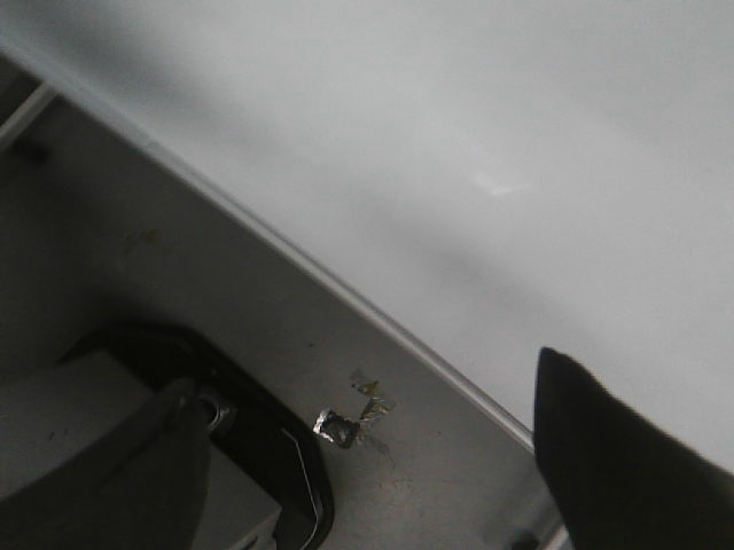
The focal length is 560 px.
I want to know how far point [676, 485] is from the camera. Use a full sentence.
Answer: The distance from the camera to point [676, 485] comes out to 7.2cm.
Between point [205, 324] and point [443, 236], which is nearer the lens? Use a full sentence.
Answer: Of point [443, 236] and point [205, 324], the shallower in depth is point [443, 236].
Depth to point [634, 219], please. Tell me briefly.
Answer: In this image, the depth of point [634, 219] is roughly 26.4cm.
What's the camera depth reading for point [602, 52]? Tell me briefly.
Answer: From the lens, point [602, 52] is about 23.3cm away.
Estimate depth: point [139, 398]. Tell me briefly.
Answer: Point [139, 398] sits 83.9cm from the camera.
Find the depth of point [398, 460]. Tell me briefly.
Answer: Point [398, 460] lies at roughly 103.7cm from the camera.
